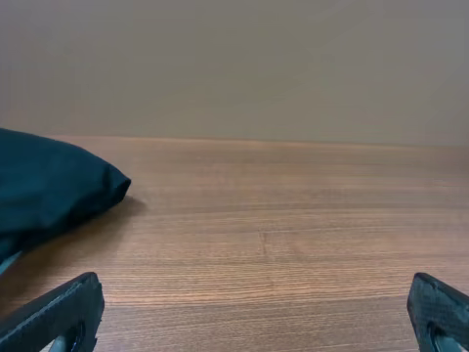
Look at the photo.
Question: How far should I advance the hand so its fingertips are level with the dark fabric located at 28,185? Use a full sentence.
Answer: The approach depth from the fingertips to the dark fabric located at 28,185 is about 21.4 centimetres.

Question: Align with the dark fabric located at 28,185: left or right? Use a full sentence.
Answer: Relative to my fingers, the dark fabric located at 28,185 is on my left.

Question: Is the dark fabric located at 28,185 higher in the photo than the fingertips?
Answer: Yes.

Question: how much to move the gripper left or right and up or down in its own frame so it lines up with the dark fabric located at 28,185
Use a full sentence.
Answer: The in-plane displacement from the gripper axis to the dark fabric located at 28,185 amounts to 23.6 centimetres left and 7.8 centimetres down.

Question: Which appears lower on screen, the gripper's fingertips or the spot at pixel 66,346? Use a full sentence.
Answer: In the picture, the spot at pixel 66,346 appears lower than the gripper's fingertips.

